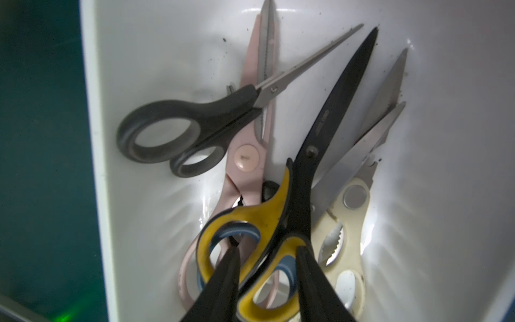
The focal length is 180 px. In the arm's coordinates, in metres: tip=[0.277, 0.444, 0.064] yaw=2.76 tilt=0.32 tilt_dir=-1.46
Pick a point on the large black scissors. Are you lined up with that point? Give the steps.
Large black scissors: pixel (219, 119)
Spot straight below the gripper: (259, 262)
Gap right in the image: about -0.021 m
Gap up in the image: about 0.069 m
Image right, in the arm's axes = (cos(yaw), sin(yaw)) = (cos(2.76), sin(2.76)) = (-0.928, 0.372)
Image up, in the arm's axes = (-sin(yaw), cos(yaw)) = (-0.372, -0.928)
Move = gap right * image right + gap up * image up = -0.021 * (-0.928, 0.372) + 0.069 * (-0.372, -0.928) = (-0.006, -0.072) m
Goal = tip + move = (0.277, 0.444) + (-0.006, -0.072) = (0.271, 0.372) m
Length of the move = sqrt((-0.006)^2 + (-0.072)^2) = 0.072 m
Lined up (within 0.02 m)? 0.072 >= 0.02, so no
